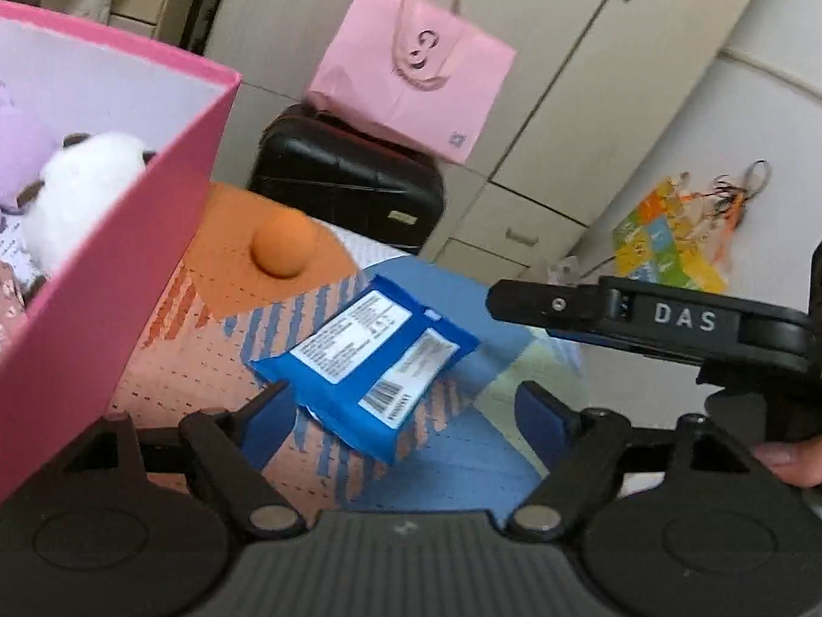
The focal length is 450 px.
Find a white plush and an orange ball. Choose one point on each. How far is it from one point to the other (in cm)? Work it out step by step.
White plush: pixel (88, 176), depth ≈ 16.5 cm
Orange ball: pixel (284, 241), depth ≈ 26.9 cm
Gap in the image plane ≈ 7.6 cm
Depth gap = 26.9 - 16.5 = 10.4 cm
Straight-line distance = √(gap in the image plane² + depth gap²) = √(7.6² + 10.4²) = 12.9 cm
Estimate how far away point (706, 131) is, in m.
0.868
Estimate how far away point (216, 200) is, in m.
0.305
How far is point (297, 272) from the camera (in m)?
0.287
